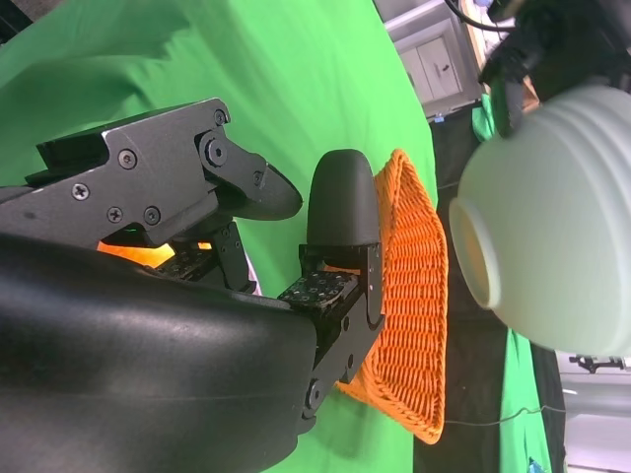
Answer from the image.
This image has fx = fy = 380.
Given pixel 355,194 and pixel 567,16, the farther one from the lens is pixel 567,16.
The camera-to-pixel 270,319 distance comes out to 9.2 centimeters.
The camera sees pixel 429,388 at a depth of 42.1 centimeters.
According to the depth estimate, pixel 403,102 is 75.8 centimeters from the camera.
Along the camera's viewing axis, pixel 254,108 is 36.4 centimeters out.
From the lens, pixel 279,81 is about 41.3 centimeters away.
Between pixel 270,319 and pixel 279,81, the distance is 37.3 centimeters.
